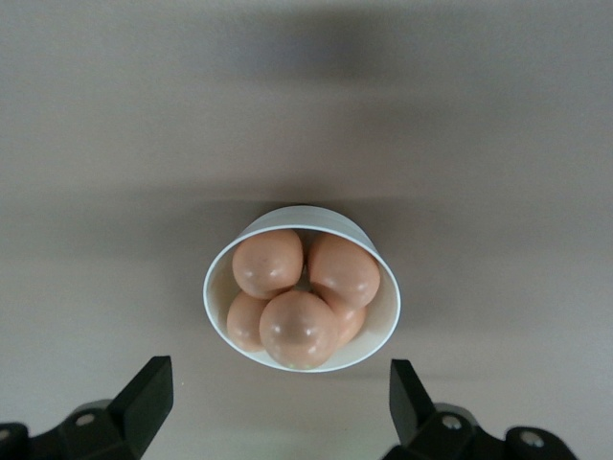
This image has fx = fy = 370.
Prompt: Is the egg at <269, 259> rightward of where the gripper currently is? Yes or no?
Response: No.

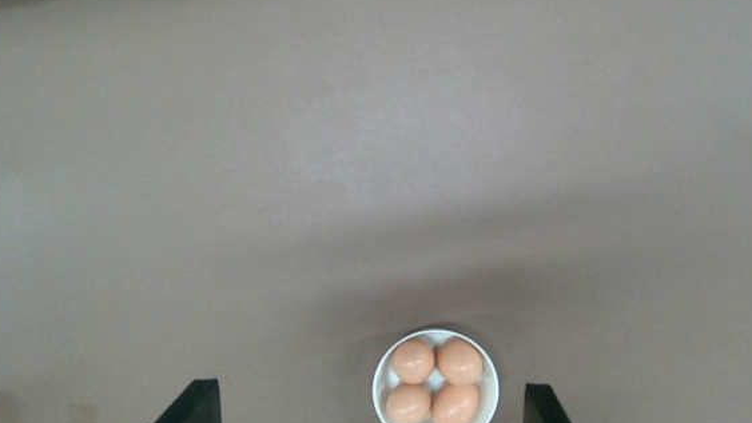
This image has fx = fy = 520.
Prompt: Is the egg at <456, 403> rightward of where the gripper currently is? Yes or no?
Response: Yes.

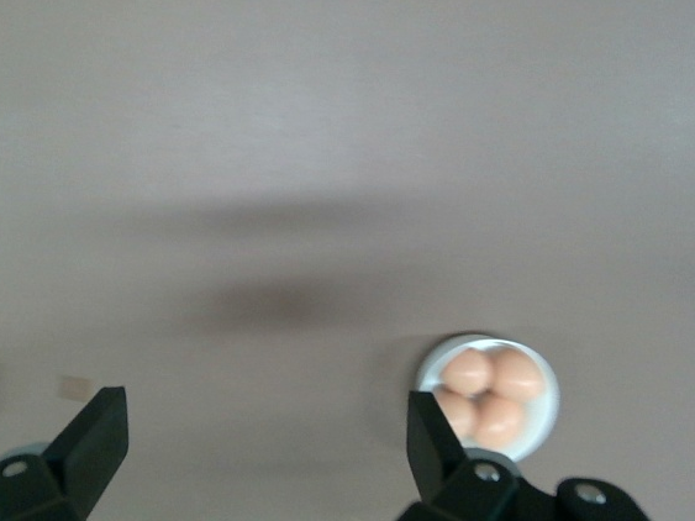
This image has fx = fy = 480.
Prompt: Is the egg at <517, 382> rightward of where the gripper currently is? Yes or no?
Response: Yes.

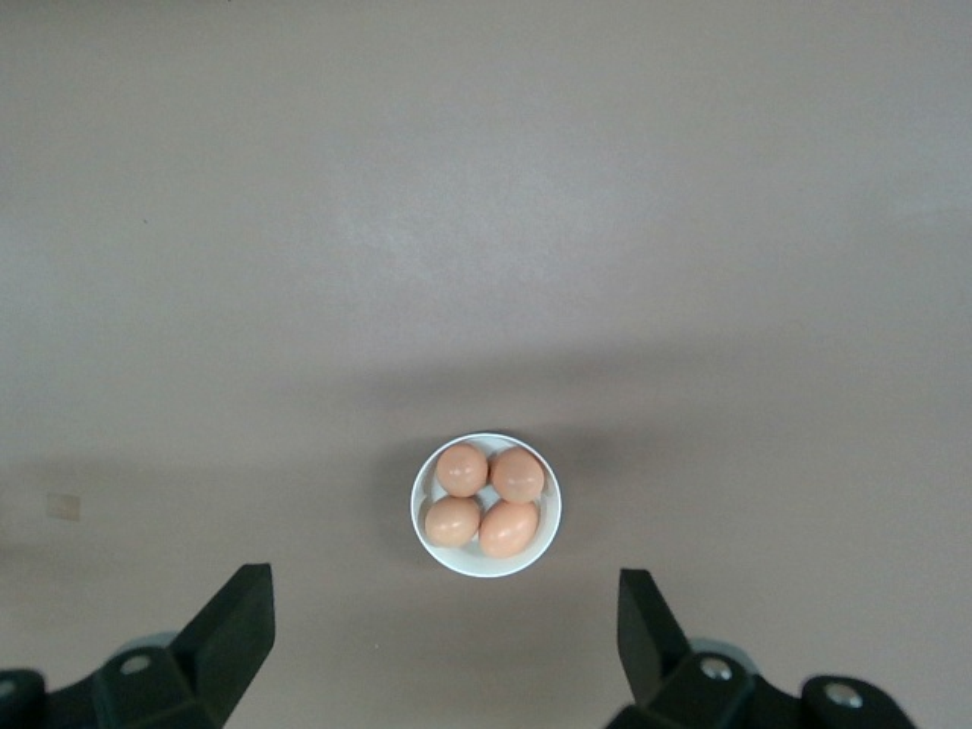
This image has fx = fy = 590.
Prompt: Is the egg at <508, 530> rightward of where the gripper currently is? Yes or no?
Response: Yes.

